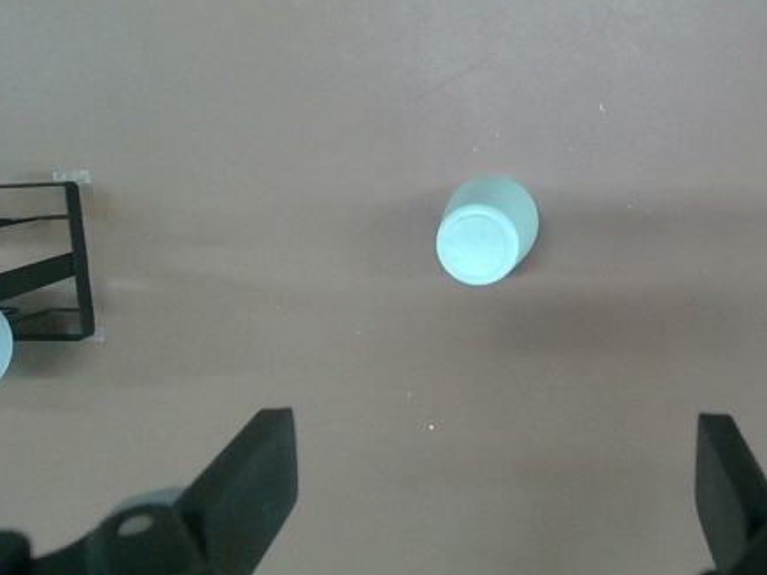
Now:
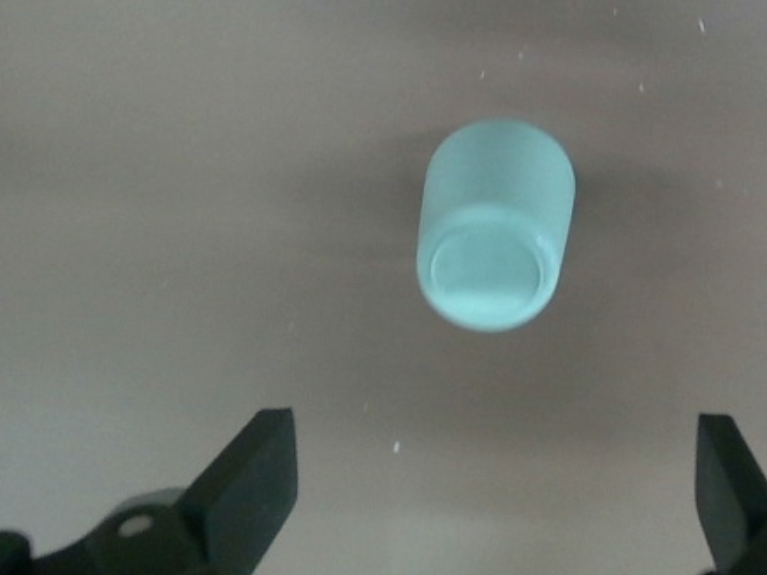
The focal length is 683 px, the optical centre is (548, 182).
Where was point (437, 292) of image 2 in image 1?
[446, 255]
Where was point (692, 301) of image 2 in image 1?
[626, 292]
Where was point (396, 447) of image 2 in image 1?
[430, 427]
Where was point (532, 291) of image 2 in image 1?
[503, 254]
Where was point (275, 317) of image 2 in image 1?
[349, 326]
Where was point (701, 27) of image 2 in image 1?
[601, 108]
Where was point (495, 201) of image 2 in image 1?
[479, 203]
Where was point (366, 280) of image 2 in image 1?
[409, 293]
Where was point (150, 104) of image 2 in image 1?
[278, 184]
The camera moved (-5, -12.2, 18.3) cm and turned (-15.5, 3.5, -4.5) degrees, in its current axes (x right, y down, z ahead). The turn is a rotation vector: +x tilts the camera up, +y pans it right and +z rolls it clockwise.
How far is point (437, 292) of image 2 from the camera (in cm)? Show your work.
Same point in image 1: (446, 255)
Lens distortion: small
Corrected for the turn = (446, 255) rotated by (15.5, -3.5, 4.5) degrees = (403, 59)
Disparity in y = 59 - 292 = -233 px
Pixels from centre = 59 - 182 = -123 px
Depth = (focal length · move down - pixels from centre · move ahead) / disparity = (683 · (-12.2) - (-123) · 18.3) / (-233) = (-8332.6 - (-2250.9)) / (-233) = -6081.7 / (-233) = 26.1 cm
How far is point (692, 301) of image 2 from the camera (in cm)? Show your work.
Same point in image 1: (626, 292)
Lens distortion: small
Corrected for the turn = (626, 292) rotated by (15.5, -3.5, 4.5) degrees = (582, 110)
Disparity in y = 110 - 301 = -191 px
Pixels from centre = 110 - 182 = -72 px
Depth = (focal length · move down - pixels from centre · move ahead) / disparity = (683 · (-12.2) - (-72) · 18.3) / (-191) = (-8332.6 - (-1317.6)) / (-191) = -7015 / (-191) = 36.7 cm
